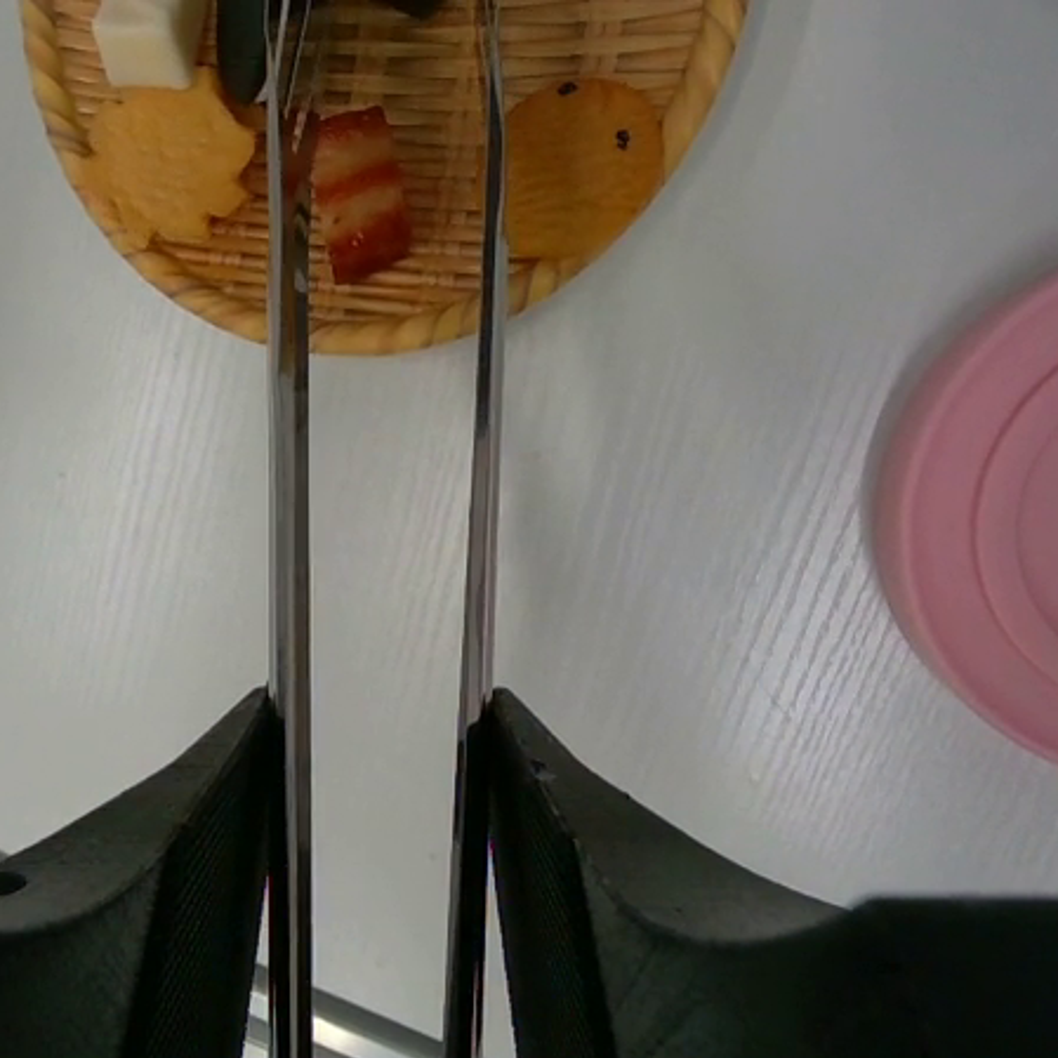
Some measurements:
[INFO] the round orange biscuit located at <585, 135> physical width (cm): 3.4
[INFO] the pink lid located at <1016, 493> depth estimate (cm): 20.0
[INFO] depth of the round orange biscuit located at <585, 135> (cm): 20.1
